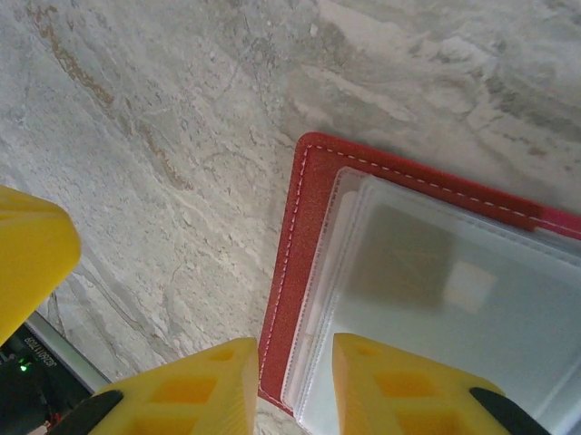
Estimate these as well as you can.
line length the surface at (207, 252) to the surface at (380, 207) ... 3.2 in.
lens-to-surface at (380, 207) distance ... 3.5 in.
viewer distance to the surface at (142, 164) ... 5.9 in.
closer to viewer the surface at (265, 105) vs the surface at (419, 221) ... The surface at (419, 221).
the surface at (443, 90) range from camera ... 3.1 in.
